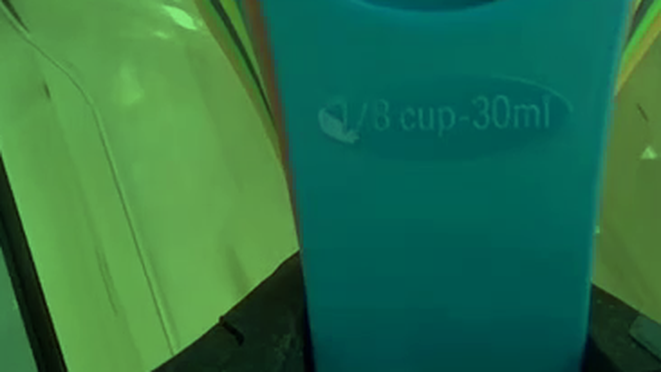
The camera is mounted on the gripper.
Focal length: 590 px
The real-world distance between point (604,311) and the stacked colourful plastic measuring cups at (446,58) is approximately 4.0 centimetres.
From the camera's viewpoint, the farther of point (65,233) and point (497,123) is point (65,233).
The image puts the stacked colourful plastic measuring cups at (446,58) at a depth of 6.4 centimetres.
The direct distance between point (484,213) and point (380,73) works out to 2.1 centimetres.
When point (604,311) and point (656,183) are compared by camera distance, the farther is point (656,183).
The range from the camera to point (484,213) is 6.9 centimetres.
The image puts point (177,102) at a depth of 27.9 centimetres.
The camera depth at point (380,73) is 6.6 centimetres.
